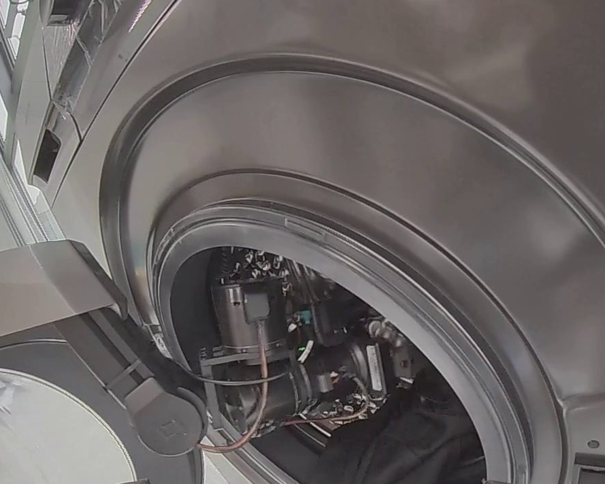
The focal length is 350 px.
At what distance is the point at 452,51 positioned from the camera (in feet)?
0.29

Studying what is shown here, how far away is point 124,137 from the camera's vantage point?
8.25 inches

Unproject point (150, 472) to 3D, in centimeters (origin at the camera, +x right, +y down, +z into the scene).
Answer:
(-18.2, 26.3, 33.7)

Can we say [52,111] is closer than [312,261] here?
No

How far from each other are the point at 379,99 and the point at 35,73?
29.8 cm

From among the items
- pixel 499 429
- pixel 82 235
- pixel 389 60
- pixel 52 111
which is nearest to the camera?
pixel 389 60

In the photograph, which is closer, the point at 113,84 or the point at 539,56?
the point at 539,56

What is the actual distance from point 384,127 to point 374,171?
1.7 centimetres

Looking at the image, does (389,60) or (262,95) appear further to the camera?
(262,95)

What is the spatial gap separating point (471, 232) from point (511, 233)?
1.4cm

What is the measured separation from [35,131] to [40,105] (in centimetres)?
4.4

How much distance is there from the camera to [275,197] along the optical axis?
167 millimetres

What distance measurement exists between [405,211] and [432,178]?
0.058 feet

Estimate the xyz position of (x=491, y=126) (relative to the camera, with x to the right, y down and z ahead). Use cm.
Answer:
(5.3, -3.4, 9.3)

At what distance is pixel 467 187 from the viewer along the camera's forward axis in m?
0.11

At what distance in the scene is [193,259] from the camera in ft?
0.85

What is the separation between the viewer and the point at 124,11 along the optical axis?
151mm

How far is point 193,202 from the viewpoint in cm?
20.8

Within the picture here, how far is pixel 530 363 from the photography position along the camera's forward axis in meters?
0.12

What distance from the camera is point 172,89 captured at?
6.46 inches

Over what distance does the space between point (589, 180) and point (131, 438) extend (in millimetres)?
436

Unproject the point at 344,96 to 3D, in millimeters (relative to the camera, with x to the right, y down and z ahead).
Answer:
(14, -50, 118)

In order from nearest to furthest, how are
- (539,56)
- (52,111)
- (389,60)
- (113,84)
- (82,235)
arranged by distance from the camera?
(539,56) → (389,60) → (113,84) → (52,111) → (82,235)
